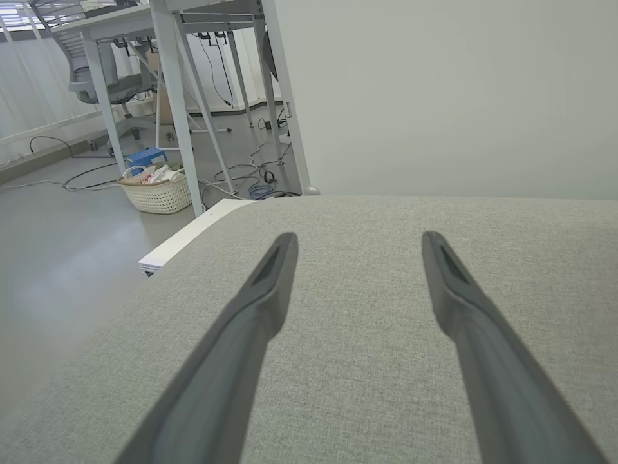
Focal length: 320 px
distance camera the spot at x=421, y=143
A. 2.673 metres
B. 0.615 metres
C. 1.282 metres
B. 0.615 metres
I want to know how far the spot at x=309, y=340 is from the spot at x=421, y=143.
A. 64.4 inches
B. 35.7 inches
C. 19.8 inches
C. 19.8 inches
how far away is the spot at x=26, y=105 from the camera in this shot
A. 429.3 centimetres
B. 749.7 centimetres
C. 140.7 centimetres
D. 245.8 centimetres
D. 245.8 centimetres
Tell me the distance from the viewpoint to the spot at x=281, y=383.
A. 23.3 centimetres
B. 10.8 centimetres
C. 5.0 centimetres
A. 23.3 centimetres
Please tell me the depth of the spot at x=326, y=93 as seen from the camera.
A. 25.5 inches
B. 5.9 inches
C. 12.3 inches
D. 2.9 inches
A. 25.5 inches
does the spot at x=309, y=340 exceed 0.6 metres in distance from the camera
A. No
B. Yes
A. No
